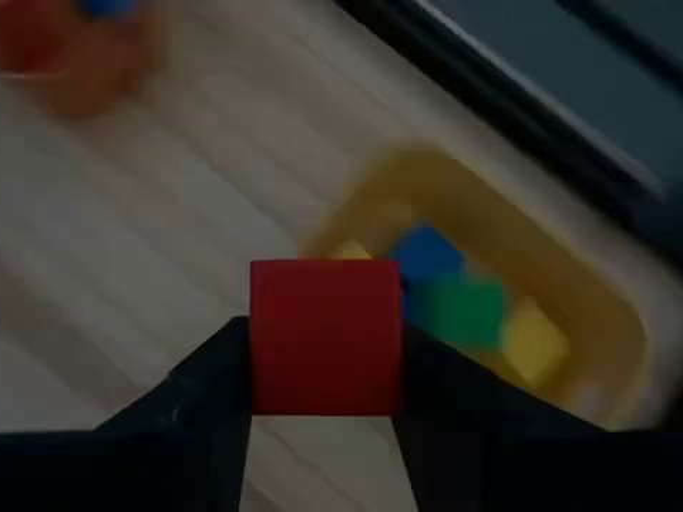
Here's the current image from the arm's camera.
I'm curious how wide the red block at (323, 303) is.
29 millimetres or so.
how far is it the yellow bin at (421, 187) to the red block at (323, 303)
Straight line: 169 millimetres.
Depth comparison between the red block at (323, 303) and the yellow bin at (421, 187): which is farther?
It's the yellow bin.
